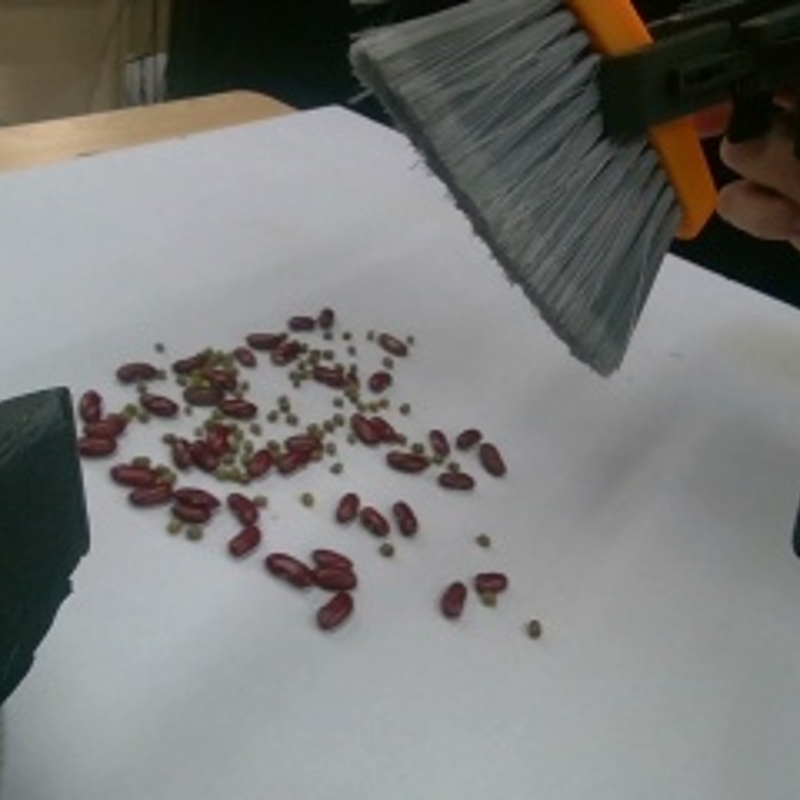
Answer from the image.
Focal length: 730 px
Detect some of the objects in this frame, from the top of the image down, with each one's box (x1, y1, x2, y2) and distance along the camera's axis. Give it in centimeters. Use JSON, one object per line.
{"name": "red kidney bean", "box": [77, 390, 103, 423], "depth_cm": 28.4}
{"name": "red kidney bean", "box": [110, 463, 160, 487], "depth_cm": 26.1}
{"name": "red kidney bean", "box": [127, 483, 173, 507], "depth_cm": 25.9}
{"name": "red kidney bean", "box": [263, 553, 313, 590], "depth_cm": 24.4}
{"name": "red kidney bean", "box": [313, 567, 357, 590], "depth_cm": 24.6}
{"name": "red kidney bean", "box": [317, 590, 353, 630], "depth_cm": 23.6}

